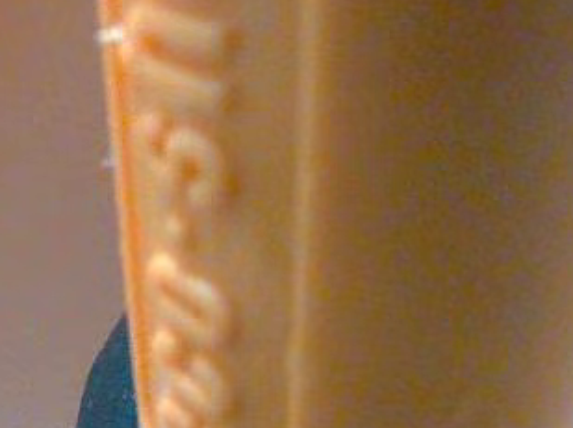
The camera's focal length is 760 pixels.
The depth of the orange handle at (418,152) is 5.1 centimeters.
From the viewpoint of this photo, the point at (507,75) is 4.9 centimeters away.
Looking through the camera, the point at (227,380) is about 6.6 centimeters away.
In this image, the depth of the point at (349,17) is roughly 5.0 centimeters.
